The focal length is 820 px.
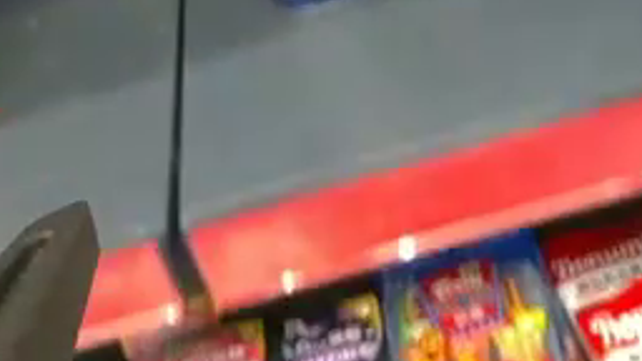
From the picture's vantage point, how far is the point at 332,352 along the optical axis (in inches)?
31.14

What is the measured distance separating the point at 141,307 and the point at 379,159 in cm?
14.0

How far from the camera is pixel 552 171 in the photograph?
0.373 metres

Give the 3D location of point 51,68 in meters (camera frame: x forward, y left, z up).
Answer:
(0.555, 0.175, 0.071)

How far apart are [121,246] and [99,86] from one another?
0.153 m

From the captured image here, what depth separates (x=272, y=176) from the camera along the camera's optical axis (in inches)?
15.66

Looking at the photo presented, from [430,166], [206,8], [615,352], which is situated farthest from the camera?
[615,352]

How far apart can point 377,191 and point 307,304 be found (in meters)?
0.478

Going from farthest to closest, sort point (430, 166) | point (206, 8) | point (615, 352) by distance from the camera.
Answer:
1. point (615, 352)
2. point (206, 8)
3. point (430, 166)

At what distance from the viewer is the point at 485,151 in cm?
37.3

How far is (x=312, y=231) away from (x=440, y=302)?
0.412 meters

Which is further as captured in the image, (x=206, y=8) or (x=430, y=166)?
(x=206, y=8)

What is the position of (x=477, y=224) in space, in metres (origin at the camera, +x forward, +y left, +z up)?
(0.382, -0.074, -0.021)

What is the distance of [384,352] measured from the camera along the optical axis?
773 millimetres

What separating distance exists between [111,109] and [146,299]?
0.137 metres

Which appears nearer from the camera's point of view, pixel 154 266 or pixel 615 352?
pixel 154 266

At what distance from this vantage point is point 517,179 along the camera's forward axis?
37.5cm

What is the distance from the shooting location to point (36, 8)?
0.631 metres

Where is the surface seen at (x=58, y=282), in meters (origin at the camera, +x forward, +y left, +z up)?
(0.110, 0.035, -0.014)

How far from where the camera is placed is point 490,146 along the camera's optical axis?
1.224 ft

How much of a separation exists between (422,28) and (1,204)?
9.82 inches

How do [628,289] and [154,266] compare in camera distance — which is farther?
[628,289]

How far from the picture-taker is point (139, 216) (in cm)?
41.0
